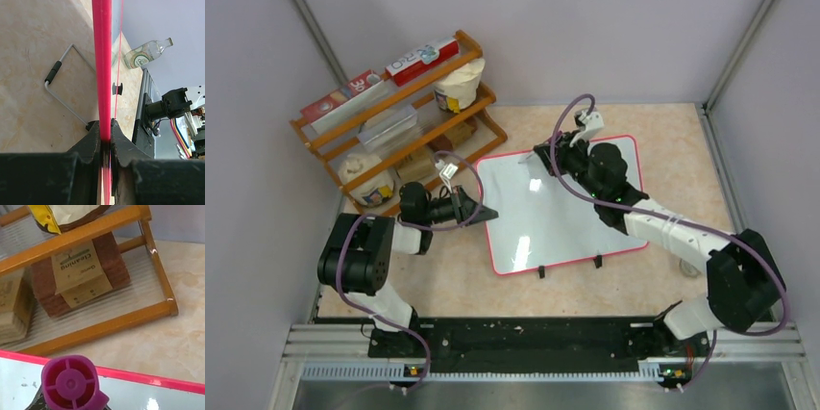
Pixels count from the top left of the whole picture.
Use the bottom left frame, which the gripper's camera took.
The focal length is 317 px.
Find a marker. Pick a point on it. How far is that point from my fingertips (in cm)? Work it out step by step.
Where the fingertips would meet: at (72, 385), depth ≈ 14.9 cm
Marker: at (71, 384), depth ≈ 9.5 cm
Forward = object depth − fingertip depth = 9.5 − 14.9 = -5.4 cm
Right of the fingertips ≈ 0.1 cm
Down from the fingertips ≈ -0.7 cm
Total distance = √(forward² + right² + down²) = √((-5.4)² + 0.1² + (-0.7)²) = 5.4 cm
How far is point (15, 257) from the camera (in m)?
0.41
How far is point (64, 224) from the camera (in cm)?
39.0
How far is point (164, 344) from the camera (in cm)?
43.9
